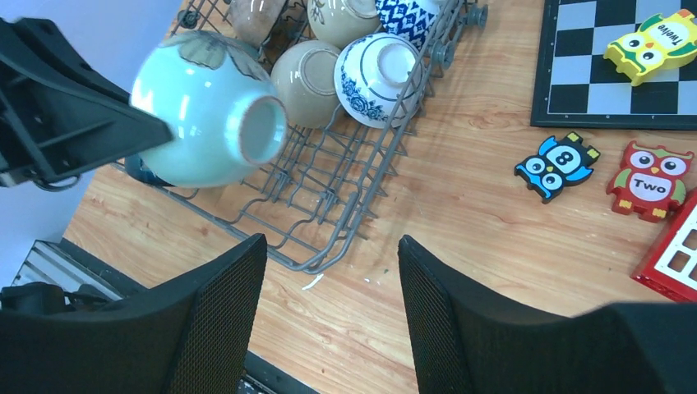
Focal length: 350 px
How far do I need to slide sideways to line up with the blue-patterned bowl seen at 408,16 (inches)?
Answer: Right by 3.1 in
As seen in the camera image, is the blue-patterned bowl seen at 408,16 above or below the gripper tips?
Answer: Above
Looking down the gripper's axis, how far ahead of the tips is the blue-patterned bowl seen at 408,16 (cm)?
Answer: About 35.2 cm
